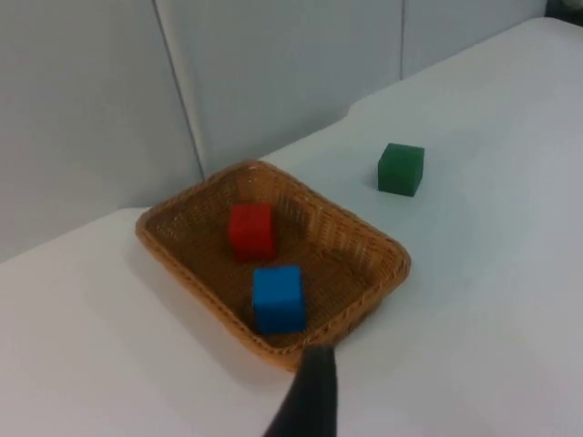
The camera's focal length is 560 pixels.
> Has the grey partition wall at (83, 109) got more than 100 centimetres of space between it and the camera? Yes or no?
No
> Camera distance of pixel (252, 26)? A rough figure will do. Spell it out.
Seventy-five centimetres
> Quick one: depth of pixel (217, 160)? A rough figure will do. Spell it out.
Eighty-four centimetres
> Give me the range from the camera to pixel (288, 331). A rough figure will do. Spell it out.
Fifty-eight centimetres
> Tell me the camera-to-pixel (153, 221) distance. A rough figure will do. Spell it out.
Sixty-seven centimetres
